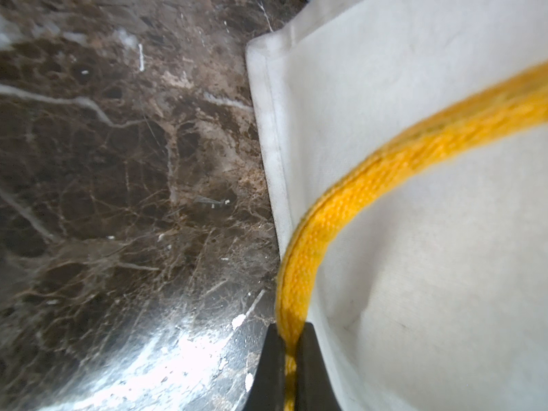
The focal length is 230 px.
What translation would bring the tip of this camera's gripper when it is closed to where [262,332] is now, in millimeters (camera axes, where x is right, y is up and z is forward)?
(-13, -29, 62)

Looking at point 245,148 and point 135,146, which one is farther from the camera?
point 245,148

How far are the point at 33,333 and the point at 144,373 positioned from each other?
4.8 cm

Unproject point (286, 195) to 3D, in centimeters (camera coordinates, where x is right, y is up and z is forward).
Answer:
(1.0, 0.6, 16.0)

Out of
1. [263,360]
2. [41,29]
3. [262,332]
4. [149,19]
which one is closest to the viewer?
[263,360]

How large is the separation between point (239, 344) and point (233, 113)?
0.14 meters

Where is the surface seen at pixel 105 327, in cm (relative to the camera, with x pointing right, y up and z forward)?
(-7.6, -5.2, 10.9)

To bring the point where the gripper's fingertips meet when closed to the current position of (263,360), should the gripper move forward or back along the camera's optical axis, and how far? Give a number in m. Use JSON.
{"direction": "back", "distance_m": 0.020}

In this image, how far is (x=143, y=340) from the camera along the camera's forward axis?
0.12m

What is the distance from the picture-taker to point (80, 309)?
104mm

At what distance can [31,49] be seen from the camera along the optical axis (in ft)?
0.32

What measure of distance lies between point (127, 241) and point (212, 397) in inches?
3.80

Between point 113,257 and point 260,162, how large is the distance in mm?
94

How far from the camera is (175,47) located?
0.13 m

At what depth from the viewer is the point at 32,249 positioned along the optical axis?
0.10m

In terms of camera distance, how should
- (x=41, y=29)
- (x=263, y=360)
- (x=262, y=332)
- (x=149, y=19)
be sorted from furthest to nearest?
(x=262, y=332), (x=149, y=19), (x=41, y=29), (x=263, y=360)

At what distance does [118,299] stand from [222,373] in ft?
0.24

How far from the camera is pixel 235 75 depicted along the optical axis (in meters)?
0.15

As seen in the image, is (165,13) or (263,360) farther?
(165,13)

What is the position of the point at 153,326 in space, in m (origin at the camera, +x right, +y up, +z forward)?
(-0.060, -0.057, 0.119)

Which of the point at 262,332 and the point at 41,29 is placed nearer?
the point at 41,29

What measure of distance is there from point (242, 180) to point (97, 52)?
88mm

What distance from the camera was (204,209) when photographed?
0.14 m

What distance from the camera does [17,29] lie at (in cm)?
9.6

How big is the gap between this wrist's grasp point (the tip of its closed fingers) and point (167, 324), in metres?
0.07

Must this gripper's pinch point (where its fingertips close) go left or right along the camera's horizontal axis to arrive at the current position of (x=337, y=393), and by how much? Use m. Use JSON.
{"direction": "right", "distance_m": 0.032}

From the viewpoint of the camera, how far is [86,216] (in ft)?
0.35
